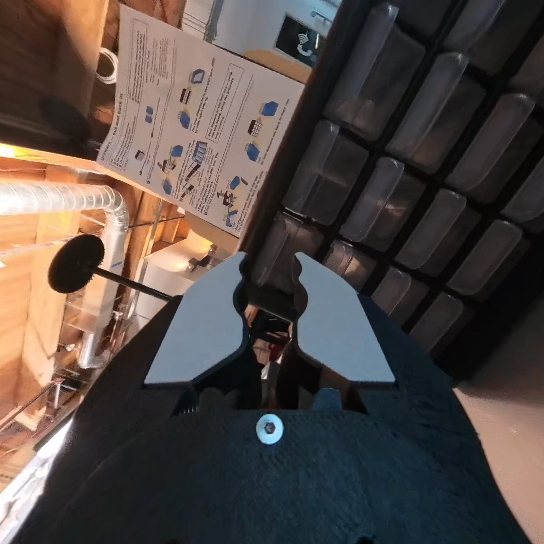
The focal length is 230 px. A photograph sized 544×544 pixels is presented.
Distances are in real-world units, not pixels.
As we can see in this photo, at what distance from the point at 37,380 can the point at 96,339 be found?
1.034 meters

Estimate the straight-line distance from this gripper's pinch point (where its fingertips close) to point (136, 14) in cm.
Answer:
55.7

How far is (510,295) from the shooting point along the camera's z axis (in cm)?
16.8

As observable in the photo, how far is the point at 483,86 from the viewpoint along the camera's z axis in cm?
13.7

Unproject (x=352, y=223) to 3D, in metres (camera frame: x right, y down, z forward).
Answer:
(0.055, -0.034, 0.157)

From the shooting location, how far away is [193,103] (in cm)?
42.2

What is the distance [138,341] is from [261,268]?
9.9cm

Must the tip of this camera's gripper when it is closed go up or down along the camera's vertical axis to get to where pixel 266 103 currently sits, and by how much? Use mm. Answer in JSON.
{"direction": "up", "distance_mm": 280}

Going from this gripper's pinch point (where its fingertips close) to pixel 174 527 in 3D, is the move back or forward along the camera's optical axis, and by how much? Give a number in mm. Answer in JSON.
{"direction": "back", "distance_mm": 106}

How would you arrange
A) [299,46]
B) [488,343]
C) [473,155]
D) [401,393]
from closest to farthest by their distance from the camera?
[401,393]
[473,155]
[488,343]
[299,46]

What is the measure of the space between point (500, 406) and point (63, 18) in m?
3.854

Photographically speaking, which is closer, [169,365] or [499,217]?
[169,365]

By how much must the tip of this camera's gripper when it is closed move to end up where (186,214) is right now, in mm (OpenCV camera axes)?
(-180, -112, 336)

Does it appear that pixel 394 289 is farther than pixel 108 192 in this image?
No

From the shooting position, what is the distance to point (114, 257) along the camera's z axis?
318.8 centimetres

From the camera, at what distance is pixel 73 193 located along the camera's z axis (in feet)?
7.051

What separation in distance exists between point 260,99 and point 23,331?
185.03 inches

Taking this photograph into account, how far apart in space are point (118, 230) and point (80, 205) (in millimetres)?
848

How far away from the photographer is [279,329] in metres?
2.266

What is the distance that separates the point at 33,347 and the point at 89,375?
4.694 feet

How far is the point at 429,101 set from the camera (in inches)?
5.26

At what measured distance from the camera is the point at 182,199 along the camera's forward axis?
47.3 centimetres

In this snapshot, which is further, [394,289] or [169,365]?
[394,289]

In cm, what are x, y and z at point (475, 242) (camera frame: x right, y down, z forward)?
(14.4, -2.1, 16.2)

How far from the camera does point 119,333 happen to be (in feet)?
15.310

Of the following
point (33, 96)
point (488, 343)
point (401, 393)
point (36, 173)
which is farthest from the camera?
point (36, 173)

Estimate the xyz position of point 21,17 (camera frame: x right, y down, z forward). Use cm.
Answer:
(-209.1, -212.9, 190.8)
